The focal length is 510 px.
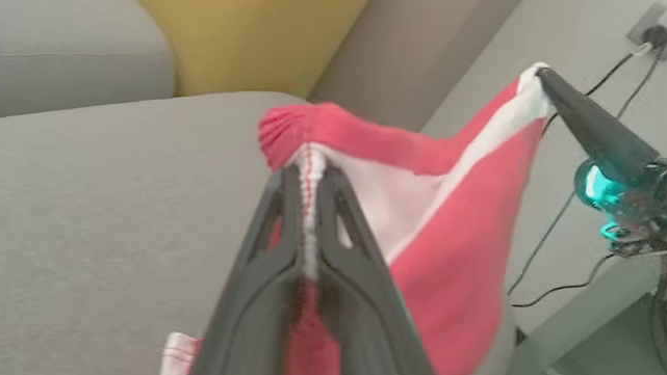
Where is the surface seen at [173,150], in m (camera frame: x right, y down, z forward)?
(-0.177, -0.041, 0.552)

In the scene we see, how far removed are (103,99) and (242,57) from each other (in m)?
0.244

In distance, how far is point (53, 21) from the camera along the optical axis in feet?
2.129

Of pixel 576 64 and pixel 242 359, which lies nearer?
pixel 242 359

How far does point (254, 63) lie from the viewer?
33.74 inches

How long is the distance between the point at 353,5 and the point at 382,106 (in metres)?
0.230

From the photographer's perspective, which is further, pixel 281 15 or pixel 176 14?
pixel 176 14

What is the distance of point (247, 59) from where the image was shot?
84.9cm

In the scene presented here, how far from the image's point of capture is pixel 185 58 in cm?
88.4

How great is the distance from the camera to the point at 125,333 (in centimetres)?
37.0

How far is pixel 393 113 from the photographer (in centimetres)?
103.0

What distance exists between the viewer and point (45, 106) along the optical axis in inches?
25.21

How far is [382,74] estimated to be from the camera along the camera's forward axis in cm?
103.4

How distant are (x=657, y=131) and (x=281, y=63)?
65.2 cm

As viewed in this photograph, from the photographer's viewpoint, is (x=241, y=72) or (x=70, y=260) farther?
(x=241, y=72)

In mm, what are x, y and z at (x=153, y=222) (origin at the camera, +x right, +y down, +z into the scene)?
(-162, 32, 456)

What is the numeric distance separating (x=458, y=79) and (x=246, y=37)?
0.459 m
